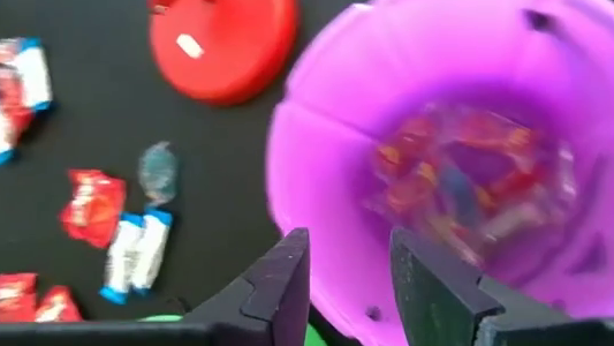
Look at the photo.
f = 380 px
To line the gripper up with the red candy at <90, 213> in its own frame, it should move 26.8 cm to the left and 12.7 cm down.
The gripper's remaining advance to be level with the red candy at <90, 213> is 27.9 cm.
